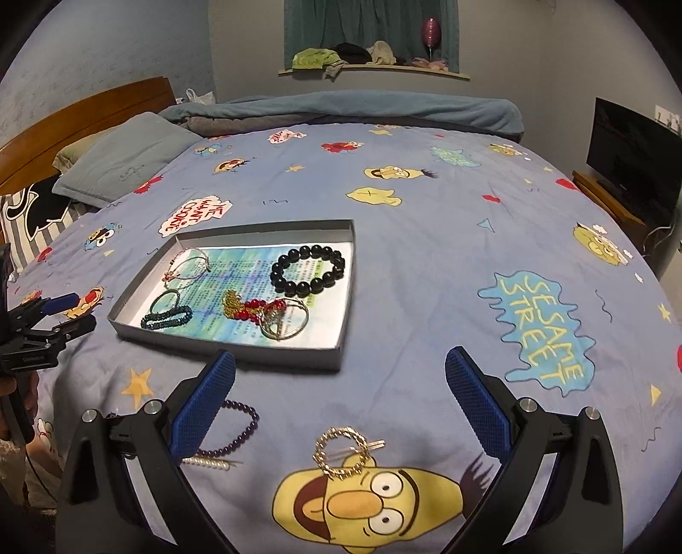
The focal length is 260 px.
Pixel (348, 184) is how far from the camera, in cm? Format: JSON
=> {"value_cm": 49.5}
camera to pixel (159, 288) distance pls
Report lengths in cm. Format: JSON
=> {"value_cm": 31.5}
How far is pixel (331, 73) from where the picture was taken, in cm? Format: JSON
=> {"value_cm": 167.6}
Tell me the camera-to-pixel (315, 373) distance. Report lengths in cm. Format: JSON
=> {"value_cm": 20.7}
